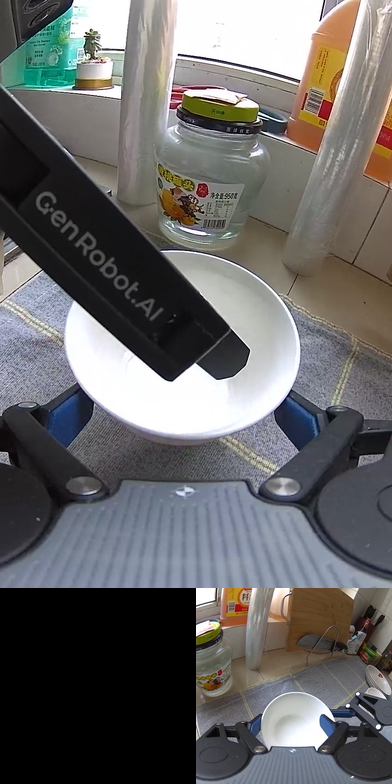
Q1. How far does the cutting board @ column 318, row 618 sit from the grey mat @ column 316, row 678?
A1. 19 cm

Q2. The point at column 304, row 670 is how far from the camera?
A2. 35 cm

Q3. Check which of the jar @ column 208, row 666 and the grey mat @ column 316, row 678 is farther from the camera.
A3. the grey mat

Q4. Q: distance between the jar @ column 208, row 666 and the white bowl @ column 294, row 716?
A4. 17 cm

